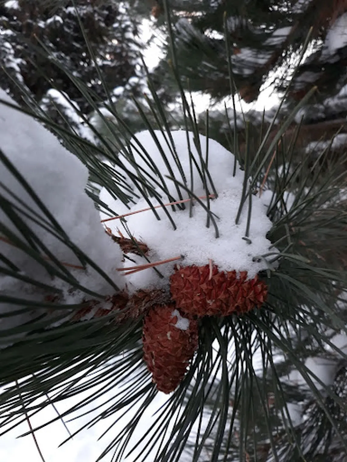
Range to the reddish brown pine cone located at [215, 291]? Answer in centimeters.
37.9
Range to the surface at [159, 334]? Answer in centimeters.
38.9
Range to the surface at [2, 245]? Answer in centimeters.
30.1
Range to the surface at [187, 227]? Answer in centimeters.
40.5
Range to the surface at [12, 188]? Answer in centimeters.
29.5
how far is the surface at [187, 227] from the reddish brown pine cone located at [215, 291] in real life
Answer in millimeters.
57
